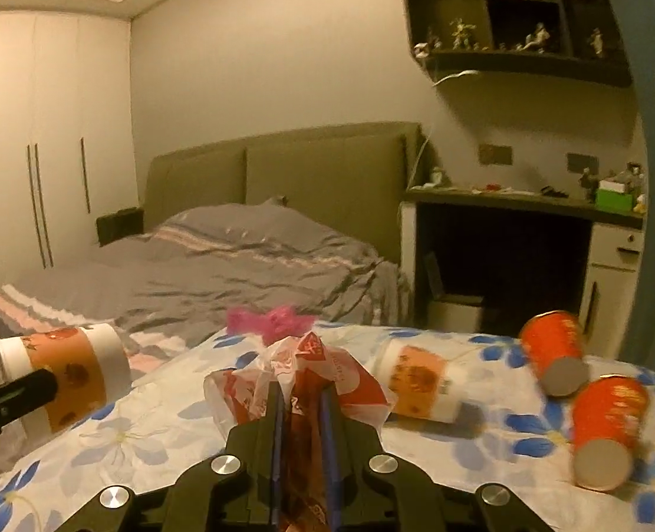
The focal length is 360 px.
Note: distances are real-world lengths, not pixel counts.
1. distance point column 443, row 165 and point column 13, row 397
Around 1.811 metres, point to point.
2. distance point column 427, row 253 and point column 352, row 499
Around 1.481 metres, point to point.
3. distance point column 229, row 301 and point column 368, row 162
Around 0.941 metres, point to point.
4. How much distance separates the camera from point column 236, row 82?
Depth: 1.998 metres.
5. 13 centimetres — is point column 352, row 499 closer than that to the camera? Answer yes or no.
Yes.
